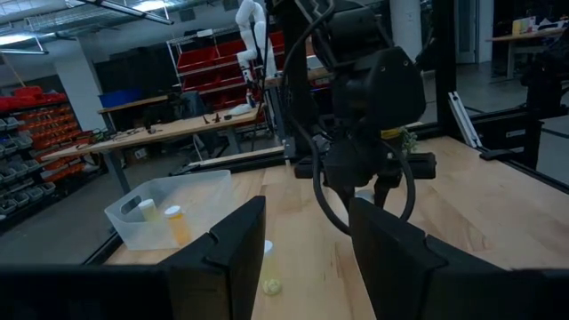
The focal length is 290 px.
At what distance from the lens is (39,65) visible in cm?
449.3

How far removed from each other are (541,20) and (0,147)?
6.883 m

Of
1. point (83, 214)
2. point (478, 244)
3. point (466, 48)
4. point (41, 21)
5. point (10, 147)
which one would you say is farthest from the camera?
point (466, 48)

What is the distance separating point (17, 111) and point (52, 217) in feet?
5.206

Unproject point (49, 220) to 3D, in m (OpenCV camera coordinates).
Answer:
(-2.768, 0.666, 3.319)

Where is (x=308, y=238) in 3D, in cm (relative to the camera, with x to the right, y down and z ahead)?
(3.2, 11.4, 43.3)

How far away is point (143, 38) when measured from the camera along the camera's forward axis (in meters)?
4.681

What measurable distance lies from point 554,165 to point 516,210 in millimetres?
2148

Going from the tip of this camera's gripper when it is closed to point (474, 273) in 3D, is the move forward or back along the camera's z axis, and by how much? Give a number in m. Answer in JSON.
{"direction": "back", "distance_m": 0.061}

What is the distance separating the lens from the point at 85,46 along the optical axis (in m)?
4.721

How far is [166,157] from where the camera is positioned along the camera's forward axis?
13.201 feet

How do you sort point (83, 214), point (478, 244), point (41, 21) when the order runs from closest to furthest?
point (478, 244)
point (83, 214)
point (41, 21)

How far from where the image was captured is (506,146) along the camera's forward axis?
2.420 feet

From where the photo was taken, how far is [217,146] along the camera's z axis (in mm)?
3159

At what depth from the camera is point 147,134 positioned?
2726 mm

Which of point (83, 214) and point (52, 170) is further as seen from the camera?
point (52, 170)

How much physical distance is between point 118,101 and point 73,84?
180.3cm

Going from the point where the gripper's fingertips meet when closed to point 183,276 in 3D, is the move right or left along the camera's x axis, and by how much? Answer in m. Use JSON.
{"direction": "left", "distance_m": 0.025}

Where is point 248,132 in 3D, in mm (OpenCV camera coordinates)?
(-396, -322, 3001)

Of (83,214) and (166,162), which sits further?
(166,162)

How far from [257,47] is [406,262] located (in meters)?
2.476

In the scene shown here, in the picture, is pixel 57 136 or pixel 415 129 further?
pixel 57 136

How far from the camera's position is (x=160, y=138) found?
2.525m

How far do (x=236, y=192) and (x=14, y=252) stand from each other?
3244 millimetres

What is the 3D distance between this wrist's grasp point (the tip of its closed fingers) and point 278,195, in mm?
492

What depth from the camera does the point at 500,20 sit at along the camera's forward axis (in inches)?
168.64

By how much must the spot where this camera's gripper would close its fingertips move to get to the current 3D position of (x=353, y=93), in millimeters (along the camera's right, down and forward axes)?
(61, -92, 195)
